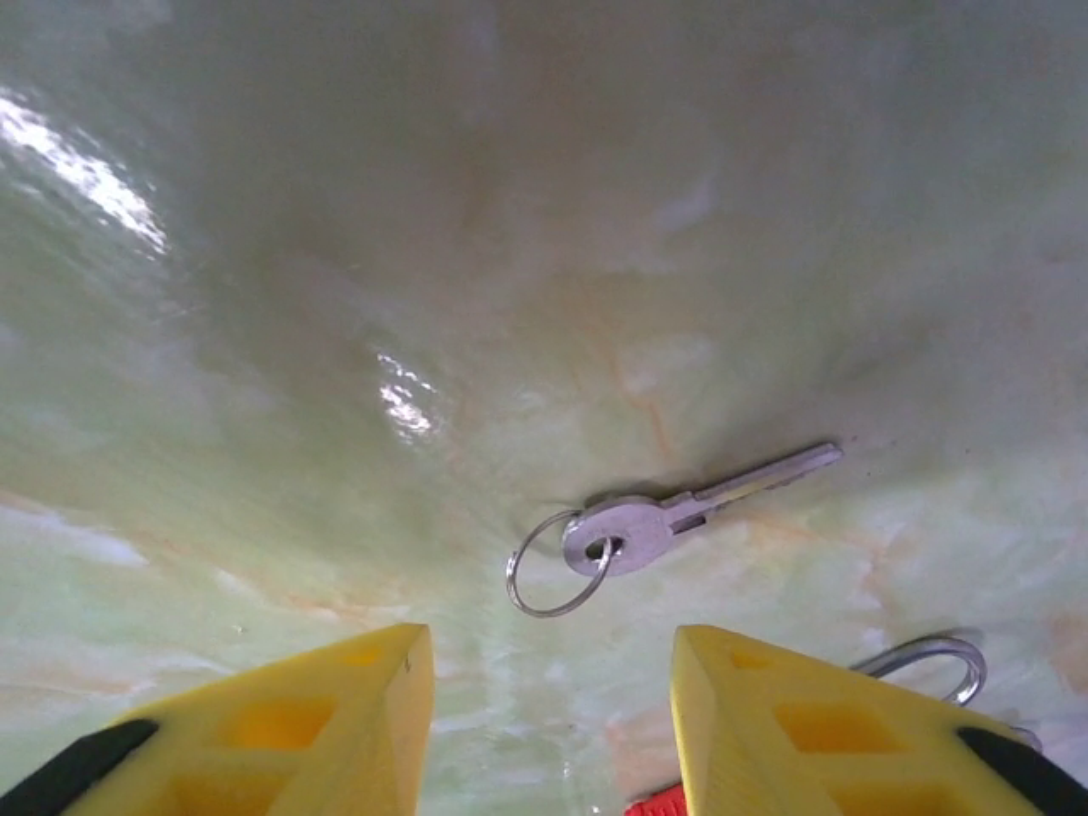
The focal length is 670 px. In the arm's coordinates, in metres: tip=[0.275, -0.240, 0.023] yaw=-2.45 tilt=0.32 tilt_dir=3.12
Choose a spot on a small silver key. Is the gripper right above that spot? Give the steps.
Small silver key: at (640, 526)
Where the gripper would land: (535, 555)
Error right in the picture ≈ 0.016 m
Error up in the picture ≈ 0.005 m
Picture right, in the arm's axes = (cos(yaw), sin(yaw)) = (cos(-2.45), sin(-2.45)) = (-0.770, -0.638)
Picture up, in the arm's axes = (-sin(yaw), cos(yaw)) = (0.638, -0.770)
Move = error right × picture right + error up × picture up = 0.016 × (-0.770, -0.638) + 0.005 × (0.638, -0.770) = (-0.009, -0.014) m
Goal = tip + move = (0.275, -0.240) + (-0.009, -0.014) = (0.266, -0.254) m
Length of the move = √((-0.009)² + (-0.014)²) = 0.017 m
Lined up (within 0.02 m)? 0.017 < 0.02, so yes
